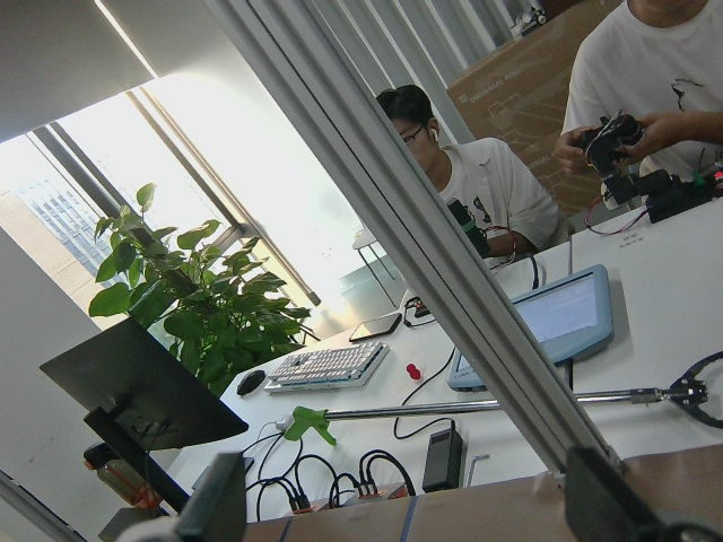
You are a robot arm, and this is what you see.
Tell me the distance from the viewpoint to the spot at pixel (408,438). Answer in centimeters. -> 92.0 cm
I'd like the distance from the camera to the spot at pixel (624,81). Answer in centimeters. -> 125.3 cm
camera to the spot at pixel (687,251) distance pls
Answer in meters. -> 0.877 m
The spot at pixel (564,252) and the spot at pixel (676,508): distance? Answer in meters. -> 0.711 m
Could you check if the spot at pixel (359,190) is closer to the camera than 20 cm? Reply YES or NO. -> NO
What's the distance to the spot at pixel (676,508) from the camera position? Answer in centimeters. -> 47.4 cm
